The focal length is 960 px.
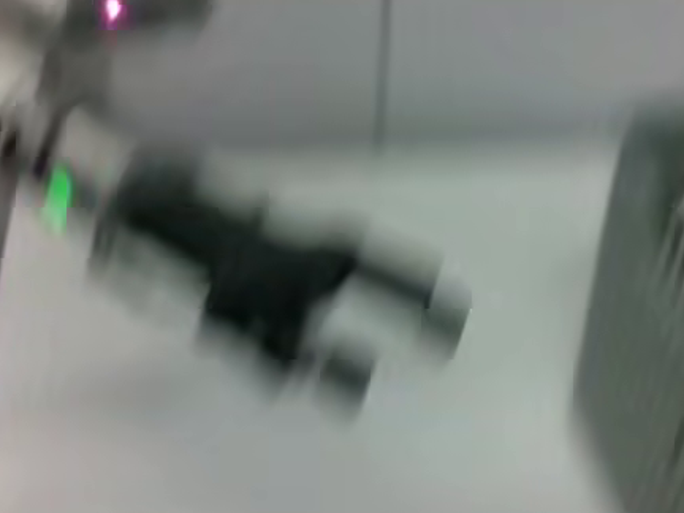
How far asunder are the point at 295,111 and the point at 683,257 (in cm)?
43.8

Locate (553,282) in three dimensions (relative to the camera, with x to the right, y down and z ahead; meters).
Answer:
(0.166, 0.021, 0.749)

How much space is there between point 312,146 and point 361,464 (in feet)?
1.356

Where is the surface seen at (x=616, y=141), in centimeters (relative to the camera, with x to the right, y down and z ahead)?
(25.9, -10.8, 90.2)

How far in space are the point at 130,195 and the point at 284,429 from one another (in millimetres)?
199

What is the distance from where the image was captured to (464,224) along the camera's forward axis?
826mm

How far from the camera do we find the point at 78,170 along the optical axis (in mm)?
451

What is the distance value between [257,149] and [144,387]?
344 millimetres

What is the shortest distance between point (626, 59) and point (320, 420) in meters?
0.475

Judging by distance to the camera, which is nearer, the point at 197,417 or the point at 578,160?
the point at 197,417

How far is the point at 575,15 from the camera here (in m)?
0.842

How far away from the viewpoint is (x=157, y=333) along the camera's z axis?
2.174 ft

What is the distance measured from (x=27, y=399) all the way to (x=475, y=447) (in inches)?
10.83

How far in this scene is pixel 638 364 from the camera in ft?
1.574

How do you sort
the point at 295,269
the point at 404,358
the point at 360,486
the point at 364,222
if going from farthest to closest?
1. the point at 364,222
2. the point at 404,358
3. the point at 360,486
4. the point at 295,269

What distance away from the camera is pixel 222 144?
0.897 m

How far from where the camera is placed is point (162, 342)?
654 millimetres

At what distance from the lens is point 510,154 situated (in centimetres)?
91.4

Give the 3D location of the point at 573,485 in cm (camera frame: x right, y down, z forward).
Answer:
(13.4, 13.3, 54.9)

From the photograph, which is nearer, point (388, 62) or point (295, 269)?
point (295, 269)

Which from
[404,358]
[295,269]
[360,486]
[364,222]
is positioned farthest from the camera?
[364,222]

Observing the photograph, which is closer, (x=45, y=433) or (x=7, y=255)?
(x=45, y=433)

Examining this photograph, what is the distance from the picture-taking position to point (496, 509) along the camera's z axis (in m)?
0.530
